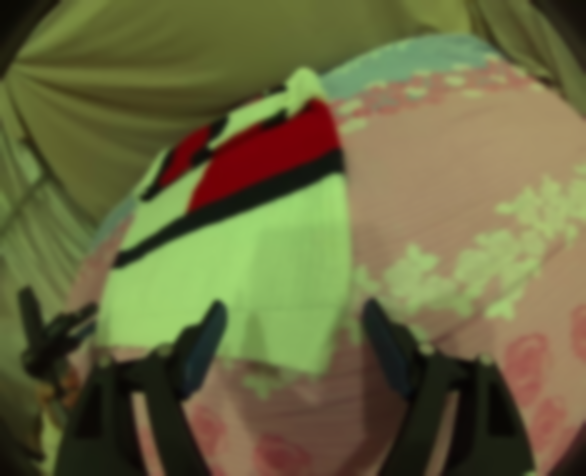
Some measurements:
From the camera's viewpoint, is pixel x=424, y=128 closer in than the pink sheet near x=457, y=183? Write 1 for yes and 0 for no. 0
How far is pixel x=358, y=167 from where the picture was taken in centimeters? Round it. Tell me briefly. I'd say 20 centimetres.
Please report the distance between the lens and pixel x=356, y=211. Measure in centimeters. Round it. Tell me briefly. About 17 centimetres.
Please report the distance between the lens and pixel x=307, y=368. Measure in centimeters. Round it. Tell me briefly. 12 centimetres from the camera.
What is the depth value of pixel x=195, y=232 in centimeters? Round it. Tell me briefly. Roughly 26 centimetres.
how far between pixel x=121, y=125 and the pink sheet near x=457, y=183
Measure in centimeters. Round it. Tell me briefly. 82 centimetres
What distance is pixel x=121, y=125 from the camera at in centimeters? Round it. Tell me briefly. 49 centimetres.
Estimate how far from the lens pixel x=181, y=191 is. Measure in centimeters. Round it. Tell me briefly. Maybe 36 centimetres.
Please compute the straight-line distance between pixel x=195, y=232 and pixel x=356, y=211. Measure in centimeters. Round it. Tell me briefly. Roughly 19 centimetres.
